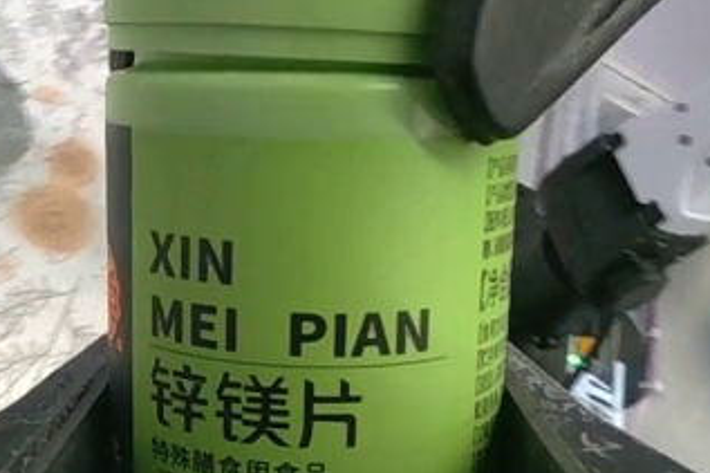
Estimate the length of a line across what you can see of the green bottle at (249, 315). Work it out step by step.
Physical size: about 4.5 cm
Endpoints: (109, 317), (504, 313)
Size in the image = sqrt((504 - 109)^2 + (317 - 313)^2) = 395 px
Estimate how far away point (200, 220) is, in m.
0.100
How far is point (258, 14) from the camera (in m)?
0.095
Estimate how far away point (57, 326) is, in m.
0.506
